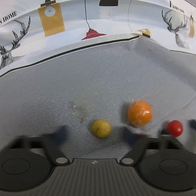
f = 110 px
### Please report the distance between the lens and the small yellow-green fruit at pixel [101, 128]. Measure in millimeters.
That's 144 mm.

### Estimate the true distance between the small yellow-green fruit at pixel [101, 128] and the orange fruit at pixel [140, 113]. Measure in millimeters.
Just about 57 mm.

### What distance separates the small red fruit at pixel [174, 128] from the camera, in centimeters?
Somewhere near 15 cm.

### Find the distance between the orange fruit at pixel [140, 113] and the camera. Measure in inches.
6 in, roughly.

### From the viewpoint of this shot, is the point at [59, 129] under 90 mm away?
no

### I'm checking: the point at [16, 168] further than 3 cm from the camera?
yes

